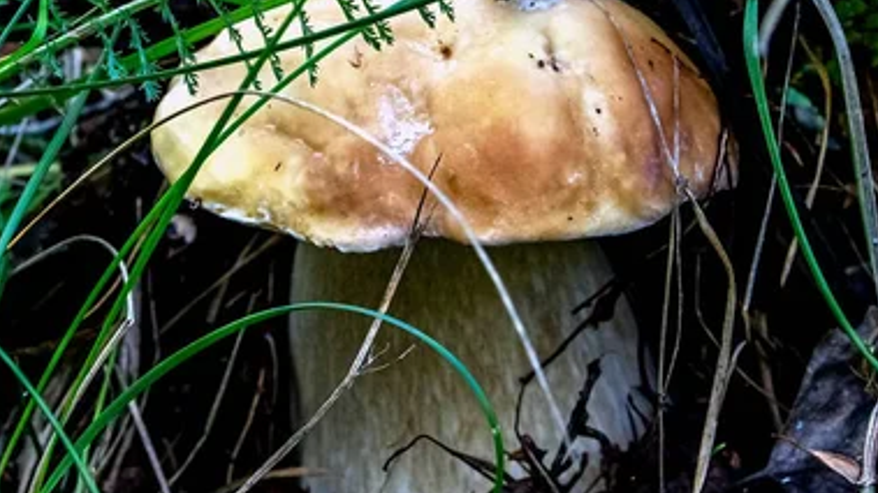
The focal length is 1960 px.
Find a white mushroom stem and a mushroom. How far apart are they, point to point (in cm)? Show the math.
White mushroom stem: at (443, 394), depth ≈ 37.7 cm
Mushroom: at (483, 174), depth ≈ 32.1 cm
Offset in the image plane ≈ 3.9 cm
Depth offset = 37.7 − 32.1 = 5.6 cm
Total distance = √(offset in the image plane² + depth offset²) = √(3.9² + 5.6²) = 6.8 cm
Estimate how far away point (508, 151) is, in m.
0.322
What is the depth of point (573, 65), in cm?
33.1
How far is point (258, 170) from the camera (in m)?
0.330
